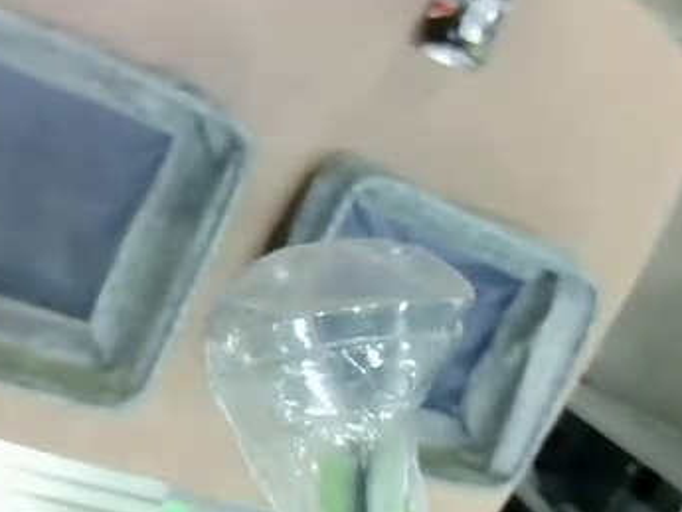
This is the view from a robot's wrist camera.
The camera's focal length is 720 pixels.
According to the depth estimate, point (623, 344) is 225.3 centimetres from the camera.
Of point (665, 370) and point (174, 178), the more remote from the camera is point (665, 370).
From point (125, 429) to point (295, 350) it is 50.0 centimetres.
